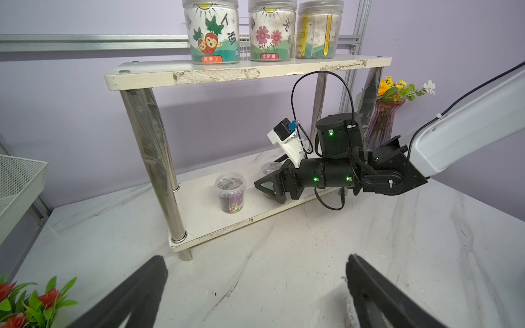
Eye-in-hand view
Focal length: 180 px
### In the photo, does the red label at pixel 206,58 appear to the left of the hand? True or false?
True.

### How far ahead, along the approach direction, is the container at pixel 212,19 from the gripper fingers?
Roughly 10.0 inches.

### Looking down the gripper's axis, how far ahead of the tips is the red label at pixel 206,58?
Roughly 10.1 inches.

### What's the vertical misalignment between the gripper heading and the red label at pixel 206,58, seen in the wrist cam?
Up by 3.6 inches.

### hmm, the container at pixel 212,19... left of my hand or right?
Left.

